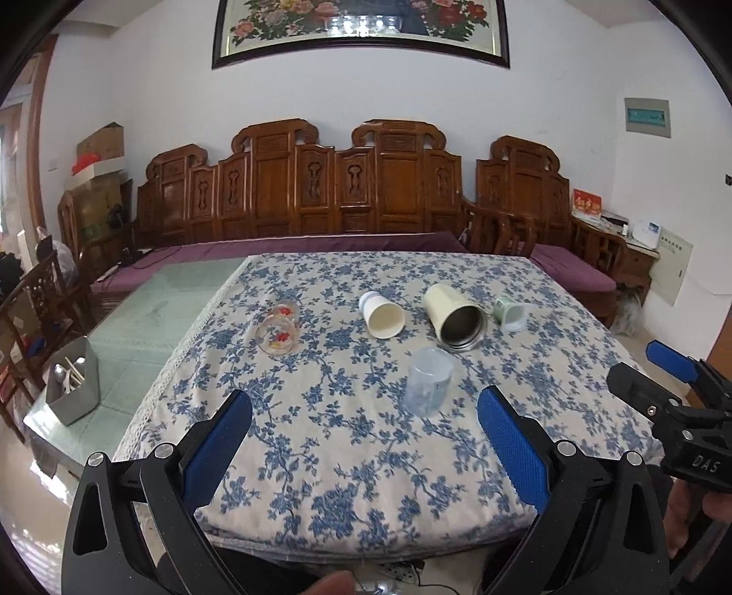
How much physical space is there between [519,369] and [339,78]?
166.2 centimetres

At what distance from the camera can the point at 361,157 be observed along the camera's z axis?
138.8 centimetres

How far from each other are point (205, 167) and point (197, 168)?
0.06 m

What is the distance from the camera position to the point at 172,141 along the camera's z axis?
128.2cm

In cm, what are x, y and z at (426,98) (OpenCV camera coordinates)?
(35.0, -121.7, 125.1)

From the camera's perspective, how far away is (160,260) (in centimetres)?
125.4

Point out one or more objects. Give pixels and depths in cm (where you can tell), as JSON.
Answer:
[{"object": "grey utensil box", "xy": [73, 389]}, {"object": "clear plastic cup", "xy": [429, 387]}, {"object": "cream steel-lined tumbler", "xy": [455, 318]}, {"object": "small pale green cup", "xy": [509, 314], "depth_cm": 51.6}, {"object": "white paper cup", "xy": [383, 316], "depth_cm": 50.1}, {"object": "flowered tablecloth", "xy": [366, 440], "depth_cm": 33.1}]

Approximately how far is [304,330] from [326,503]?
339mm

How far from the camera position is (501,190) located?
4.684 feet

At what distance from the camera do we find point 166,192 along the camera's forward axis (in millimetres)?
1392

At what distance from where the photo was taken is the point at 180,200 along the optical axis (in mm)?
1419

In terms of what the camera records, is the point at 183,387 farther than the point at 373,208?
No

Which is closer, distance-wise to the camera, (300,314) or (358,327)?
(358,327)

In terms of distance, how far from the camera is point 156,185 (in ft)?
4.47

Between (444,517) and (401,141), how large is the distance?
5.283 ft

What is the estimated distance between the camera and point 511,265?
85.1 cm

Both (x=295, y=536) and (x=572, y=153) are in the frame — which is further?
(x=572, y=153)

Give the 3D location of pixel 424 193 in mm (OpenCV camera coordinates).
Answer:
(331, -649, 1445)
